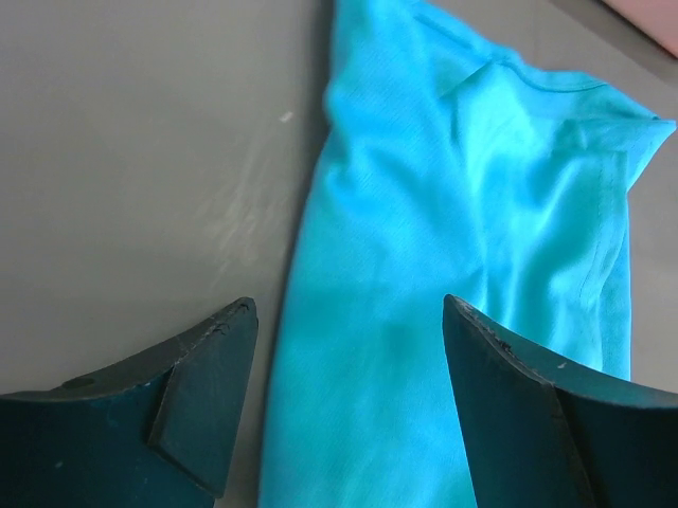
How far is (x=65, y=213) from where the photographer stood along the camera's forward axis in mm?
126

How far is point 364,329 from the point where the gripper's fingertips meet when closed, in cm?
1.4

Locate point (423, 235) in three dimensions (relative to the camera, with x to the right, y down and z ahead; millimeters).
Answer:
(31, -8, 165)

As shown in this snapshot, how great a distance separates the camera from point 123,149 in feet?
0.448

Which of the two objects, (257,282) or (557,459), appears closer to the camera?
(557,459)

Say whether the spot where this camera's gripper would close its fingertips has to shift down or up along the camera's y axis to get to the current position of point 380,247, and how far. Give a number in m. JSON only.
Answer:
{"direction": "up", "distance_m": 0.022}

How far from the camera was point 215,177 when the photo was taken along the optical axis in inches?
5.89

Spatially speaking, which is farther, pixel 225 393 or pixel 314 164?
pixel 314 164

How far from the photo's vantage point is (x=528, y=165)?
21.7 centimetres

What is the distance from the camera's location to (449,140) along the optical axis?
164 mm

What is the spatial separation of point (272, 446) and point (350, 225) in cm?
8.2

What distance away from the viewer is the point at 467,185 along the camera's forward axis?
17.1cm

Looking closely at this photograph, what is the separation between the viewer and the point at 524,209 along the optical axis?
20.6 cm

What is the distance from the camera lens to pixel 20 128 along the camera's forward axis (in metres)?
0.124

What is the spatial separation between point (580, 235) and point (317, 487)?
0.574 ft

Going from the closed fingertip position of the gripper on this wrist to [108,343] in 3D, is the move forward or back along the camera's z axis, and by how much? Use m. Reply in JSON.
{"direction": "back", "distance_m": 0.022}

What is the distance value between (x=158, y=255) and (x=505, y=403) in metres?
0.113

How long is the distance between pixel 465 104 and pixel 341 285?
3.64 inches

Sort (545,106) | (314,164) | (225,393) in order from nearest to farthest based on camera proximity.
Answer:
1. (225,393)
2. (314,164)
3. (545,106)

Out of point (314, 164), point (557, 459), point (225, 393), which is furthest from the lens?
point (314, 164)

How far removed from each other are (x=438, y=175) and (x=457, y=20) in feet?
0.362

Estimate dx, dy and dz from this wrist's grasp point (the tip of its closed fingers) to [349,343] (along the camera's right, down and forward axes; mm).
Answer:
(1, 14, 5)

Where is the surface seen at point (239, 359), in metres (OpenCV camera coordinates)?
(-0.033, 0.033, 0.130)

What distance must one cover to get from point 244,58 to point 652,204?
0.953 feet

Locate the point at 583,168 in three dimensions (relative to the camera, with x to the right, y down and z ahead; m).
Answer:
(0.131, -0.047, 0.224)

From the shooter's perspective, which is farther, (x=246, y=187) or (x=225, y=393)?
(x=246, y=187)

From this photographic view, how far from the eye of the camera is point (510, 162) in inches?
8.15
